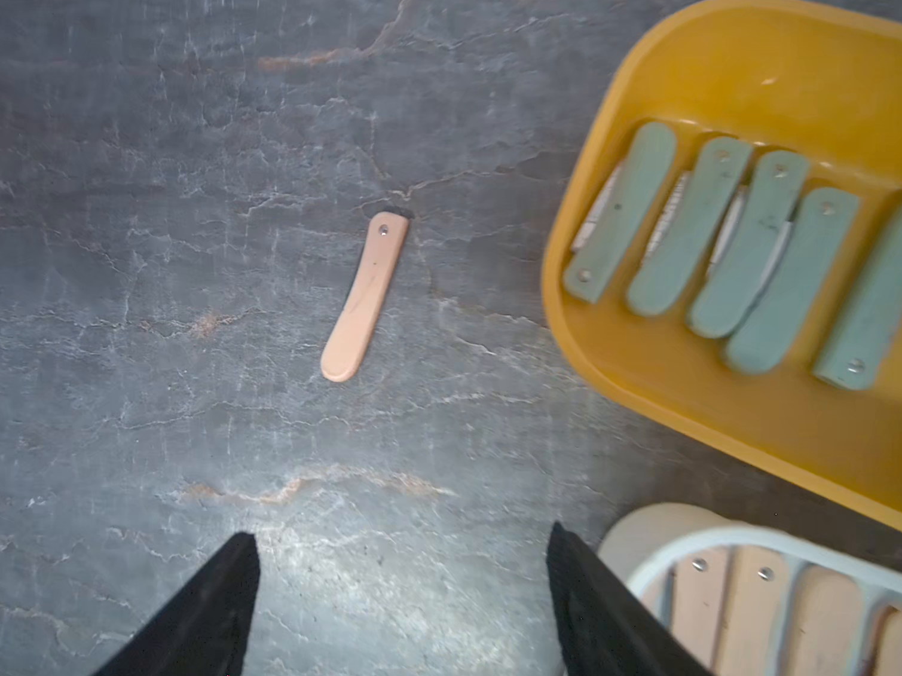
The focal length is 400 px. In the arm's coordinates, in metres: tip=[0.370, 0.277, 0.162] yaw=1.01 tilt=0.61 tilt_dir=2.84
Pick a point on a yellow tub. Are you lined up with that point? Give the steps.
Yellow tub: at (849, 88)
Where the gripper would land, going straight down: (443, 457)
Gap right in the image: about 0.180 m
Gap up in the image: about 0.158 m
Image right, in the arm's axes = (cos(yaw), sin(yaw)) = (cos(1.01), sin(1.01)) = (0.532, 0.847)
Image up, in the arm's axes = (-sin(yaw), cos(yaw)) = (-0.847, 0.532)
Move = gap right * image right + gap up * image up = 0.180 * (0.532, 0.847) + 0.158 * (-0.847, 0.532) = (-0.038, 0.237) m
Goal = tip + move = (0.370, 0.277) + (-0.038, 0.237) = (0.332, 0.514) m
Length of the move = sqrt((-0.038)^2 + 0.237^2) = 0.240 m
Lined up (within 0.02 m)? 0.240 >= 0.02, so no
